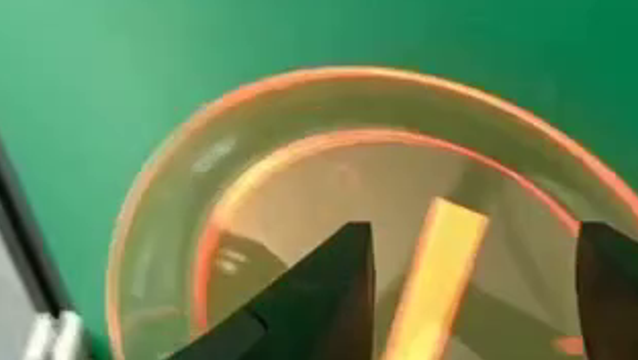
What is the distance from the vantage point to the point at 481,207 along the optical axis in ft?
0.51

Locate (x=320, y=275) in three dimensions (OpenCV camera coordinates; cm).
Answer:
(0.0, 1.2, 8.4)

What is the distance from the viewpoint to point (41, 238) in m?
0.23

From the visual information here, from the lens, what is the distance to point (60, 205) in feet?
0.72

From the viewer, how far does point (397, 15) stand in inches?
5.88

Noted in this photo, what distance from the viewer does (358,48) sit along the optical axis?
0.16m

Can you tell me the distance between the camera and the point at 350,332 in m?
0.08

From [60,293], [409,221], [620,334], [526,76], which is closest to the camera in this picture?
[620,334]

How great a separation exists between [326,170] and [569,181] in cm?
6.0

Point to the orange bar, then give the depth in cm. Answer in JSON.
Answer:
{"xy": [420, 313], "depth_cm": 17.2}

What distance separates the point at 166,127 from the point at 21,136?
0.06 m

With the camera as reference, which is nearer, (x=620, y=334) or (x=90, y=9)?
(x=620, y=334)

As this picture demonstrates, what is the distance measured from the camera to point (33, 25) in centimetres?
19.8

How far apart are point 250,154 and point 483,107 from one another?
0.07 meters

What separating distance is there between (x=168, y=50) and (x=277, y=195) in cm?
4.7

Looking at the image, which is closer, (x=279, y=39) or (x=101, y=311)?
(x=279, y=39)

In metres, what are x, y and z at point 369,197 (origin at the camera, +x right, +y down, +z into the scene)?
(0.013, 0.004, 0.167)

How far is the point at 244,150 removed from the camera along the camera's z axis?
181mm
